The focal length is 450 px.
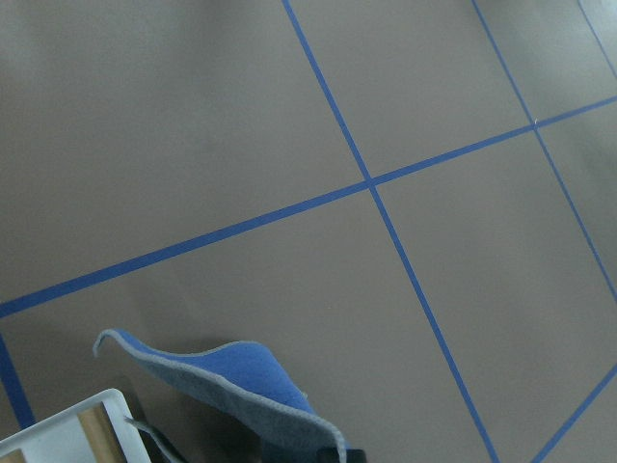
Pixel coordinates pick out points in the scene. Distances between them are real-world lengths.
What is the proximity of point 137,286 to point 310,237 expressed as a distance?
18.5 cm

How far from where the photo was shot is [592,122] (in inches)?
34.15

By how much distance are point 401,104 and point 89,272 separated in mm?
446

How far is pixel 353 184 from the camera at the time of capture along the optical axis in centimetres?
53.7

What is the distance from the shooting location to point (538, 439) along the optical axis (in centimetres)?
56.9

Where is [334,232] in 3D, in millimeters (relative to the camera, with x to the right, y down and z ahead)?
(28, -1, 504)

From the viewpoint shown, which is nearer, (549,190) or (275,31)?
(275,31)

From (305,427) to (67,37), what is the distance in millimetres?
417

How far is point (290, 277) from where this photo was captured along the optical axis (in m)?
0.463

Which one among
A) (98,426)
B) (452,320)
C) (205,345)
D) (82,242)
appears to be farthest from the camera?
(452,320)

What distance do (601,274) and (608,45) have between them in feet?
1.959

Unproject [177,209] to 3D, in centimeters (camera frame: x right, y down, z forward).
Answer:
(-12.4, -2.3, 42.5)

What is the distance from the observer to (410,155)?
23.50 inches

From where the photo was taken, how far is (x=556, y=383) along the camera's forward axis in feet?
2.012

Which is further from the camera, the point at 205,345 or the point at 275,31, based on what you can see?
the point at 275,31

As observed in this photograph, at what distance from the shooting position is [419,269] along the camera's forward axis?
551 millimetres

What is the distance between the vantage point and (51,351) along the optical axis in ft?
1.136

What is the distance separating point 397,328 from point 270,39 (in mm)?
372

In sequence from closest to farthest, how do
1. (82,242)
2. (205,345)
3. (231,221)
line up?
(82,242) < (205,345) < (231,221)

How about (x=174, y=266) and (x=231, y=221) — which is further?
(x=231, y=221)

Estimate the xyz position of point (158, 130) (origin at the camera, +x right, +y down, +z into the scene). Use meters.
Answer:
(-0.146, -0.101, 0.437)

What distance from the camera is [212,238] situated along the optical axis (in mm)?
433

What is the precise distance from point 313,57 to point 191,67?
164 millimetres
